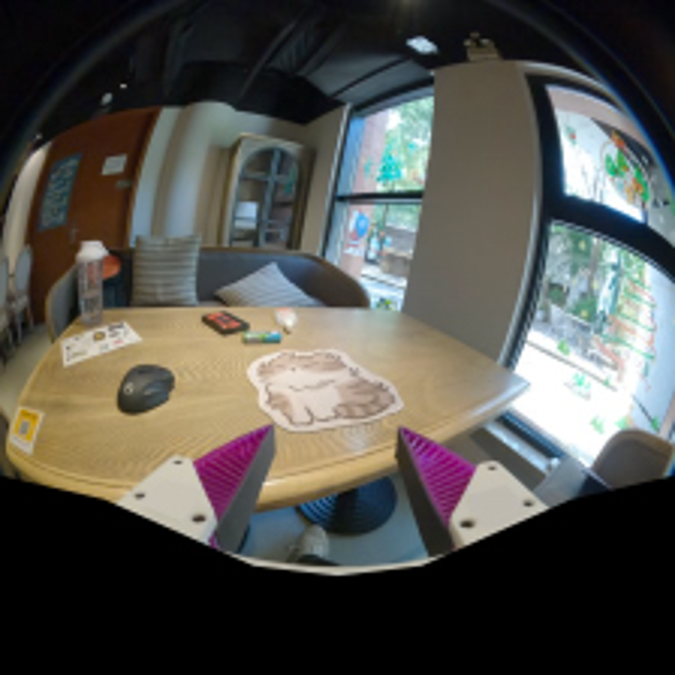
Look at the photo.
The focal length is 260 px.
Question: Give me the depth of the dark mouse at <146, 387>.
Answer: 298 mm

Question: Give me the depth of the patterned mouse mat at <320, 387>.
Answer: 454 mm

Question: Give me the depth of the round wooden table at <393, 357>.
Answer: 637 mm

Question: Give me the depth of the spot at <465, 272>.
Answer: 1191 mm

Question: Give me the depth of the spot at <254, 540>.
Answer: 736 mm

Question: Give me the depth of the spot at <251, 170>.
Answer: 2042 mm

